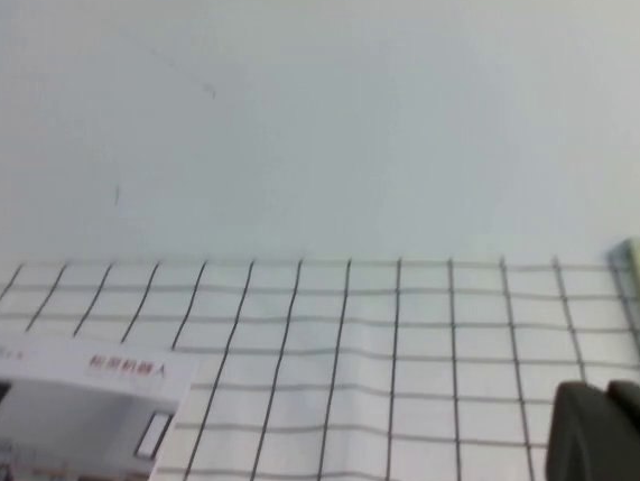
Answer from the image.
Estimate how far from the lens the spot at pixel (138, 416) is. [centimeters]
51.6 cm.
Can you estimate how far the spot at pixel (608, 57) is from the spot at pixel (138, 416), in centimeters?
43.7 cm.
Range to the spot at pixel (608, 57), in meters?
0.497 m.
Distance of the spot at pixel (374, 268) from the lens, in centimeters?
63.2 cm.
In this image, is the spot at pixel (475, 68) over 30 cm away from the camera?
Yes.
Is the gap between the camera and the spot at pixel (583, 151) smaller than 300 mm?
No.
